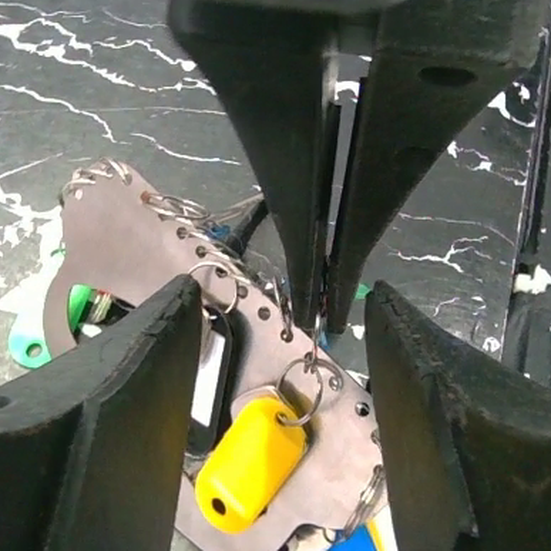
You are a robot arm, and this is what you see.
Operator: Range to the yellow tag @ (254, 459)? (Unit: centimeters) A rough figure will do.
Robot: approx. 17 cm
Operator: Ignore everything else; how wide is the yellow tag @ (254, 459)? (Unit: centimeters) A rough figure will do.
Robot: approx. 2 cm
